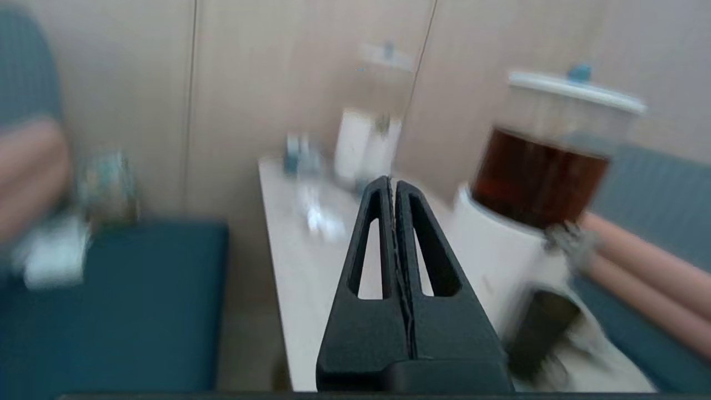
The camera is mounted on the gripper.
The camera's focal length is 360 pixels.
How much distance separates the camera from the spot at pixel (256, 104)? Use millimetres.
~1370mm
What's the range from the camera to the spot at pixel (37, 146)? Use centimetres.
~93.2cm
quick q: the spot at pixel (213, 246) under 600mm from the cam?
No
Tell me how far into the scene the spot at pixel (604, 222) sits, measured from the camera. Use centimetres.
~136.2cm
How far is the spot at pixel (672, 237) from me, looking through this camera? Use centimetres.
~124.8cm
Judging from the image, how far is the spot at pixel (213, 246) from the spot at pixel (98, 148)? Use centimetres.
~53.1cm
